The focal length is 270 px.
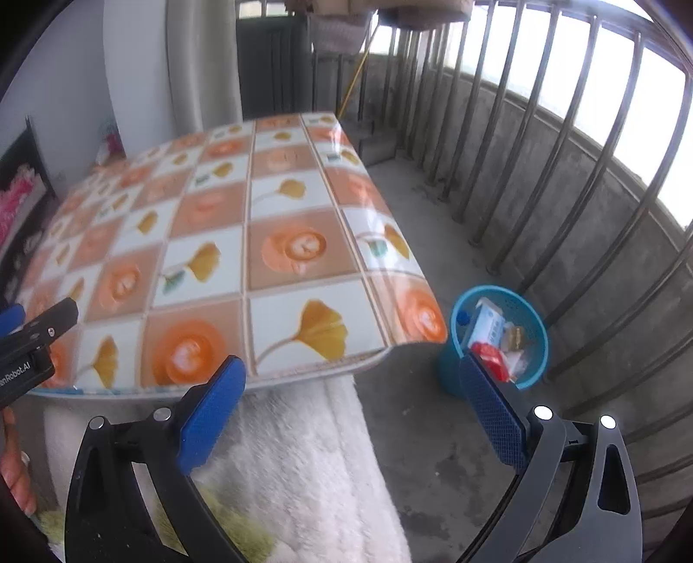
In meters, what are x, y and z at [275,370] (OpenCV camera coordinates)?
(-0.049, 0.054, 0.158)

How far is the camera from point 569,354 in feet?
2.083

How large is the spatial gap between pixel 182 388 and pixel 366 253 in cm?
18.0

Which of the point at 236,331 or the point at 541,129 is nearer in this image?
the point at 236,331

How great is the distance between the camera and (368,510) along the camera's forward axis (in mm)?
156

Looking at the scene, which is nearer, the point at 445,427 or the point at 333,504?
the point at 333,504

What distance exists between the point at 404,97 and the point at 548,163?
0.987m

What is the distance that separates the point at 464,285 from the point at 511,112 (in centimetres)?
63.4

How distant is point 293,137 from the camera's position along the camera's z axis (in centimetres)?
38.7

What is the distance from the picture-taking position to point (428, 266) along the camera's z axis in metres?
0.867

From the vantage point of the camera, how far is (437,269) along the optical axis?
863 mm

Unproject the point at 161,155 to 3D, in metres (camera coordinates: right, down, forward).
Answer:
(-0.366, -0.248, 0.365)

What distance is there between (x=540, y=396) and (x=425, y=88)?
139.3 centimetres

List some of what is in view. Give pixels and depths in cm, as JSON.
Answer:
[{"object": "metal railing", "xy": [563, 143], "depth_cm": 50.6}, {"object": "white fluffy cloth", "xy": [312, 467], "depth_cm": 17.0}, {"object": "blue bin", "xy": [530, 372], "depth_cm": 44.5}, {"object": "trash", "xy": [494, 341], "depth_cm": 47.9}, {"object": "concrete floor", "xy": [433, 433], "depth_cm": 54.7}]

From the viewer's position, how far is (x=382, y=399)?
1.959 feet

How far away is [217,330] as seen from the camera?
17.3cm

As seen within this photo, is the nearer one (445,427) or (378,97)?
(445,427)

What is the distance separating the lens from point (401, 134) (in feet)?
4.389
